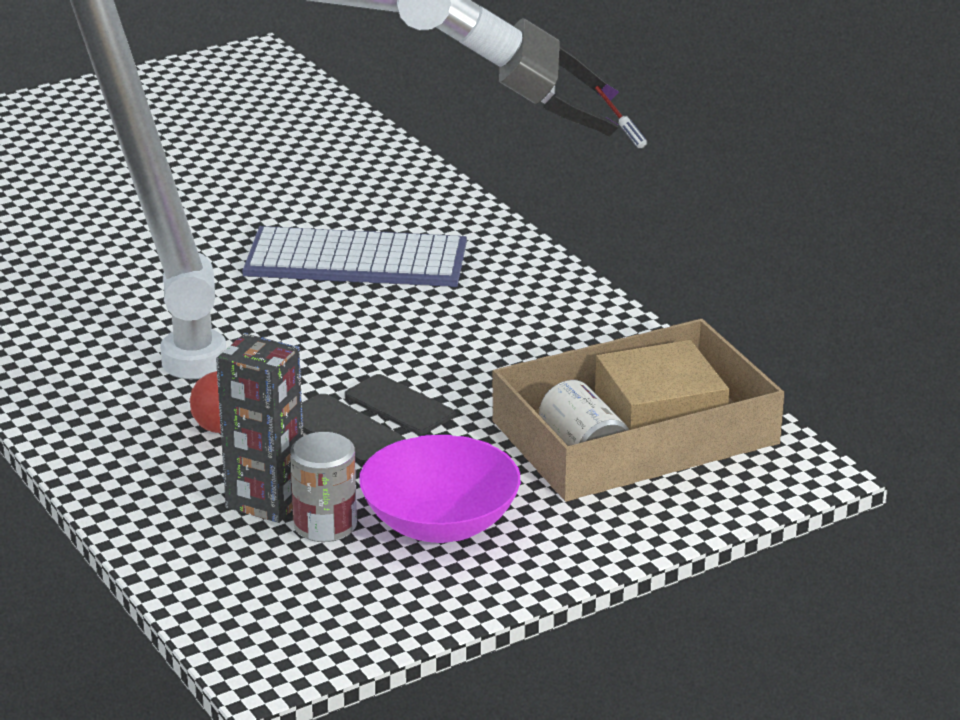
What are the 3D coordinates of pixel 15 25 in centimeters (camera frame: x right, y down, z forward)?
(-113.5, -81.7, 572.0)

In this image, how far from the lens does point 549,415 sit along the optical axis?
2865 mm

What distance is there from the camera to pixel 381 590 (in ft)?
8.663

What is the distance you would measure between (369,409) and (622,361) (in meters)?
0.326

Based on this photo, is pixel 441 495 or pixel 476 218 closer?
pixel 441 495

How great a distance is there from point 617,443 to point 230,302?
682 mm

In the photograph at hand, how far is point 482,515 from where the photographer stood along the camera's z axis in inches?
108.57

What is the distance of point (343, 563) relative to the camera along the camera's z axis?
105.71 inches

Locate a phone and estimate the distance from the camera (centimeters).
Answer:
[348,425], 292.3 centimeters

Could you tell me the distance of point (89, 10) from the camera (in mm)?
2775

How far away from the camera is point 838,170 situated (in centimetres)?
504.2

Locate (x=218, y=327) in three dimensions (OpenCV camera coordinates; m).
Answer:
(-0.352, -0.044, 3.149)

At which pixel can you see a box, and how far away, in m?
[658, 383], 2.880 m

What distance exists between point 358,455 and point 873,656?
3.608 ft

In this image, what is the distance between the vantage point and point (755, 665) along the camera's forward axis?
357.2 cm

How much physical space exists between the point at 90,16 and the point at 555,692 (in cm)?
130.2

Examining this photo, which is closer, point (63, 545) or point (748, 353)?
point (63, 545)

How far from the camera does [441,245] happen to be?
10.881ft

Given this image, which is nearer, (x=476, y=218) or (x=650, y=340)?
(x=650, y=340)
